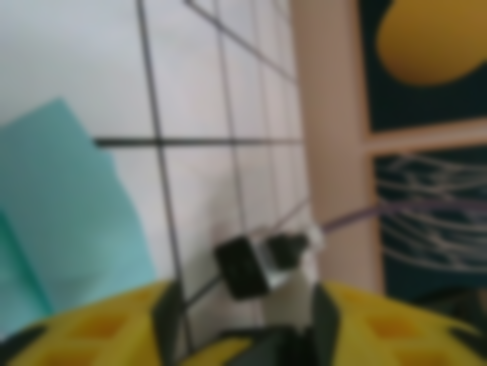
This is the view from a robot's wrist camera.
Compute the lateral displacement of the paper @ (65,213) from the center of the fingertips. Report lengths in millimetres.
left: 71

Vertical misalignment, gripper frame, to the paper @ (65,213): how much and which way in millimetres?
up: 10

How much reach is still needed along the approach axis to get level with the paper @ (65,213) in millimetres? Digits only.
31

